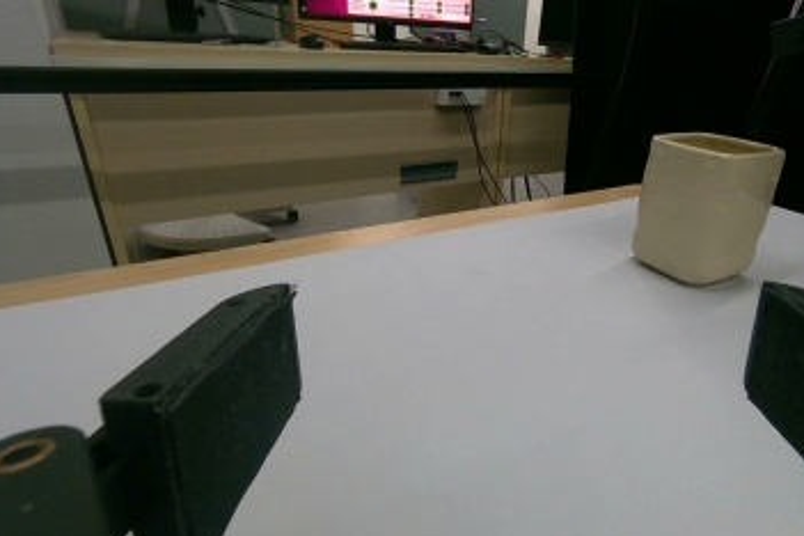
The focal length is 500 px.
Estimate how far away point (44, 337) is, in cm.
29.5
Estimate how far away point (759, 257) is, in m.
0.468
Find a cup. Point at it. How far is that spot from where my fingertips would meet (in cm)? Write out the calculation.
Where the fingertips would meet: at (510, 308), depth ~ 11.4 cm
Cup: at (711, 175), depth ~ 36.1 cm
Ahead = object depth - fingertip depth = 36.1 - 11.4 = 24.7 cm
Right of the fingertips ~ 16.8 cm
Down from the fingertips ~ -8.0 cm
Distance = sqrt(ahead**2 + right**2 + down**2) = sqrt(24.7**2 + 16.8**2 + (-8.0)**2) = 30.9 cm
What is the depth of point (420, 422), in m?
0.249
